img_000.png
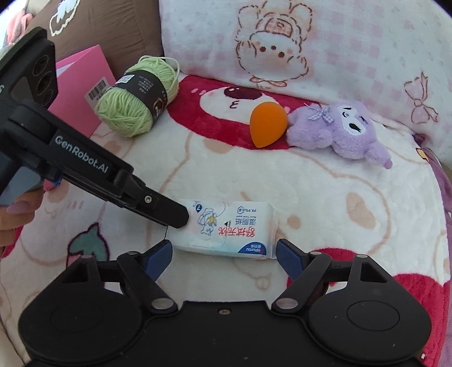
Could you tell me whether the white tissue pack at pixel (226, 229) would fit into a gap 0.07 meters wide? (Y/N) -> Y
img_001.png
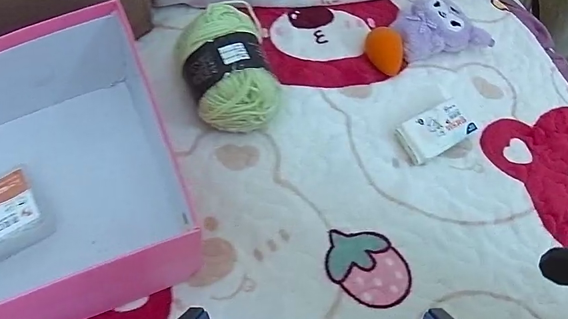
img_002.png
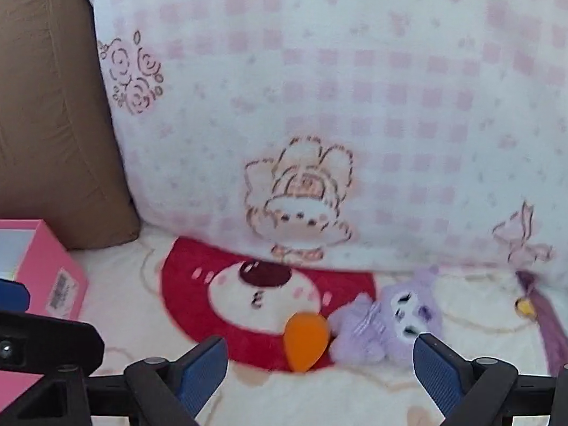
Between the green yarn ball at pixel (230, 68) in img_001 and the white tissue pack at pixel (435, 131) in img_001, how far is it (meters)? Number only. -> 0.206
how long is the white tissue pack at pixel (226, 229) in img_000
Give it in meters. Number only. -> 0.062
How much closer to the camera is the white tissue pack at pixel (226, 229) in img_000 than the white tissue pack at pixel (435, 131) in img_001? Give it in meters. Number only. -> 0.331
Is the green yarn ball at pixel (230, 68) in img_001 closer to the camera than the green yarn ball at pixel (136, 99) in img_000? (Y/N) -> N
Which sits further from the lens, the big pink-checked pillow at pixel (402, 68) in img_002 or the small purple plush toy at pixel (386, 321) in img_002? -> small purple plush toy
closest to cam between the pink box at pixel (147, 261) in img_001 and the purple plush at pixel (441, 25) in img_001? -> pink box
